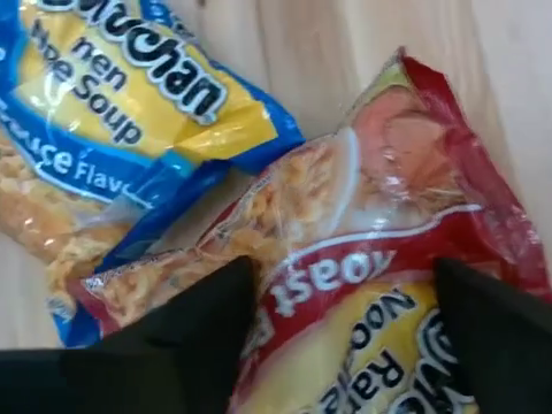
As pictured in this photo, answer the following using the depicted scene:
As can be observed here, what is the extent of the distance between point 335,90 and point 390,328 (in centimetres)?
8.4

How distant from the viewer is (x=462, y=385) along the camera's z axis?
0.086 metres

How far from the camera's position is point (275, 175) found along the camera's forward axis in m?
0.104

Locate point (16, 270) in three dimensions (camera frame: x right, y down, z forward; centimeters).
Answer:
(-11.3, 2.8, 17.2)

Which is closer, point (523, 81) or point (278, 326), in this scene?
point (278, 326)

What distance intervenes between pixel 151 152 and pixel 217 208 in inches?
1.25

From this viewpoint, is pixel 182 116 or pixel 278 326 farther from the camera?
pixel 182 116

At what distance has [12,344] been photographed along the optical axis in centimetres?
17.4

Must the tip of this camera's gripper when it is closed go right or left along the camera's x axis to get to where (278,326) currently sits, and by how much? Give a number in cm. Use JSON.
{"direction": "left", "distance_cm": 1.9}

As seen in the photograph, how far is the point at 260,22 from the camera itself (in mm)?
138

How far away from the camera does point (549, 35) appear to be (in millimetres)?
112

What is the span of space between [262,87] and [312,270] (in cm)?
7.9

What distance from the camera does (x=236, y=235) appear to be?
0.343 ft

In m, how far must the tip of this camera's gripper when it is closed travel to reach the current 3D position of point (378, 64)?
0.074

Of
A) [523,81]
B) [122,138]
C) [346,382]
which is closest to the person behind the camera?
[346,382]

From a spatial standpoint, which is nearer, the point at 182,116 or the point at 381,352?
the point at 381,352

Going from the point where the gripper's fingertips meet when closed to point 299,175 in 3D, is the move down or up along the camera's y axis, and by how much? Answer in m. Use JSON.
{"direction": "up", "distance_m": 0.028}

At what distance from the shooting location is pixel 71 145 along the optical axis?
141 mm

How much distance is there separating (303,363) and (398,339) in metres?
0.024

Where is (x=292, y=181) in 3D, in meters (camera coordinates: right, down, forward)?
(0.005, -0.007, 0.100)

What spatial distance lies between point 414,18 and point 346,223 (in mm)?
82

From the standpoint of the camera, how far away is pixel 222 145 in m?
0.129

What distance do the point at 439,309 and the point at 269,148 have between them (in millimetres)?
73

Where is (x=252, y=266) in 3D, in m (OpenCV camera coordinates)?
(-0.006, 0.016, 0.103)

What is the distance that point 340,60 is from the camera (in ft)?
0.429

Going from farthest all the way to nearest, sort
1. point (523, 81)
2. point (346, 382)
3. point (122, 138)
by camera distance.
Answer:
point (122, 138) → point (523, 81) → point (346, 382)

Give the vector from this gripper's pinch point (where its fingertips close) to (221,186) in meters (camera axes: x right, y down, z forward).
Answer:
(-0.041, -0.028, 0.038)
